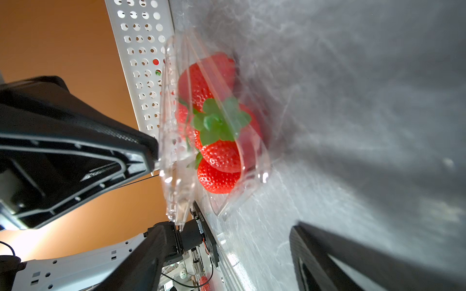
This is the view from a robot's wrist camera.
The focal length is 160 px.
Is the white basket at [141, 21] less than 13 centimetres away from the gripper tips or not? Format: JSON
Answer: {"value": false}
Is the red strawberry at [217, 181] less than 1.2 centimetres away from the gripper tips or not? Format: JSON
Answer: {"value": false}
